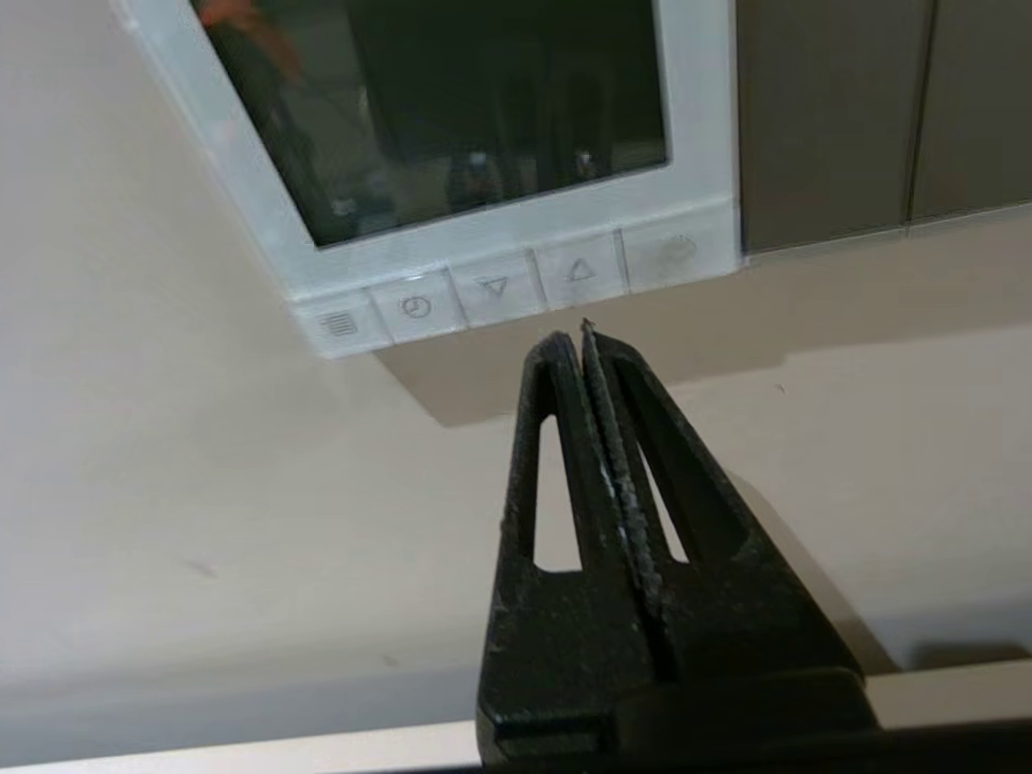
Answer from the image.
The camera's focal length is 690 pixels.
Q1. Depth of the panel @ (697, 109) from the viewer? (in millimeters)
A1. Estimated at 106 millimeters.

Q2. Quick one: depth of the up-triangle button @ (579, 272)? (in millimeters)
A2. Somewhere near 126 millimeters.

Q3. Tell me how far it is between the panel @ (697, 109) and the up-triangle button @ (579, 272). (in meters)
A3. Roughly 0.034 meters in a straight line.

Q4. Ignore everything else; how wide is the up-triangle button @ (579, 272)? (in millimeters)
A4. Maybe 15 millimeters.

